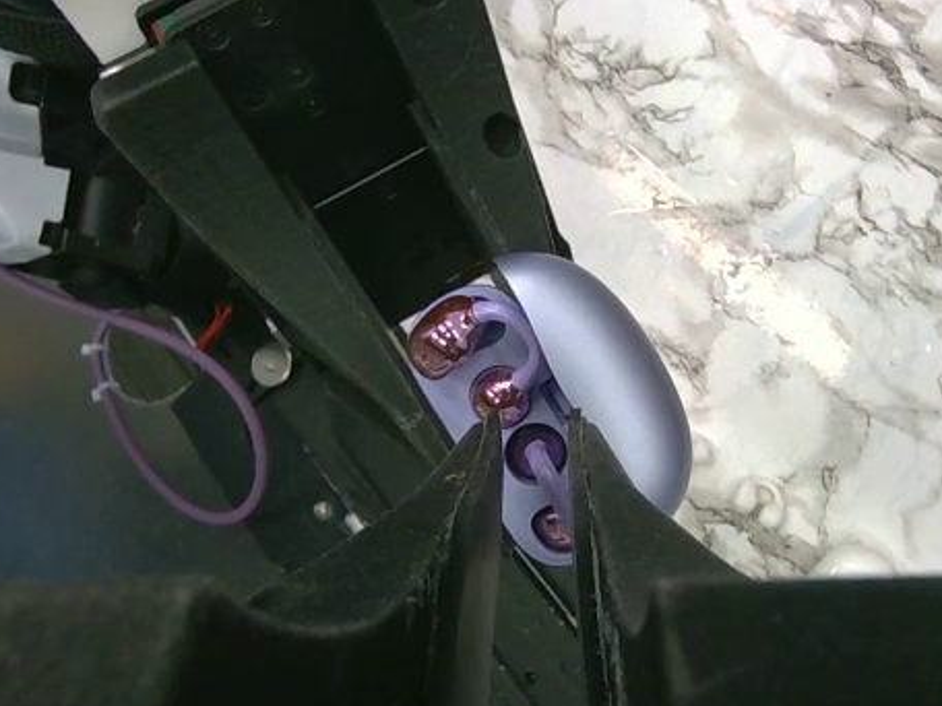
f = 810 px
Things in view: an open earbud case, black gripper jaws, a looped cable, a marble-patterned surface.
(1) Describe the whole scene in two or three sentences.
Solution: Dark robot gripper parts surround an open lavender case holding shiny, metallic-looking earbuds. The case rests by a white marble-patterned surface with grey veins. On the left, a purple cable loops past dark machinery.
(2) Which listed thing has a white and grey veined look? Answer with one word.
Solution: Surface
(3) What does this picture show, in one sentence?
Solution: A close view from a robot gripper shows black jaws around an open, pale purple earbud case beside a marble-patterned surface.
(4) does the gripper need to shift right to line up with the case at pixel (614, 360)
Return a boolean.
Solution: True
